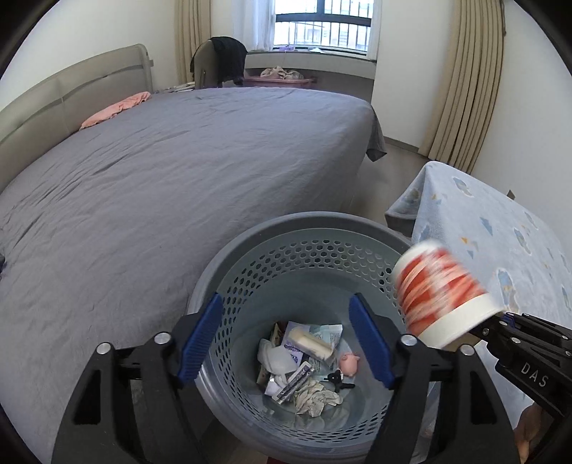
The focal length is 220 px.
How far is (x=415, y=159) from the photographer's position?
5.213ft

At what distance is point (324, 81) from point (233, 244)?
8.436ft

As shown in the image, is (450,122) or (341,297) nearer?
(341,297)

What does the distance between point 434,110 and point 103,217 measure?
80.60 inches

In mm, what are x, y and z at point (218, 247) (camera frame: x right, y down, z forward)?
(-73, 9, 228)

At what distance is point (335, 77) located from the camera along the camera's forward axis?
6.233 ft

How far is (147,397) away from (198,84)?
6.493 ft

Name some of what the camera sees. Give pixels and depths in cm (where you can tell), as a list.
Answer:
- grey perforated bin (304, 228): 26.3 cm
- grey sheet (161, 171): 31.3 cm
- pink cloth (118, 108)

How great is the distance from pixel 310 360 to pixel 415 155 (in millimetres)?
1990

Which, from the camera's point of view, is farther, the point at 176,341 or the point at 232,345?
the point at 232,345

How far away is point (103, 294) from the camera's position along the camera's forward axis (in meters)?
0.157

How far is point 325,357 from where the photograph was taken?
338 millimetres

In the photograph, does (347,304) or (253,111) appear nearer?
(347,304)

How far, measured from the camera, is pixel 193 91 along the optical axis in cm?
110.8

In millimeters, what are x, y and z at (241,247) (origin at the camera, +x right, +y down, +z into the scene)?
(-47, 9, 226)

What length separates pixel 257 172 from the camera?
1.038 feet

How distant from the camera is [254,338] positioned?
1.071 feet

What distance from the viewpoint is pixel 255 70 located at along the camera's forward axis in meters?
1.891
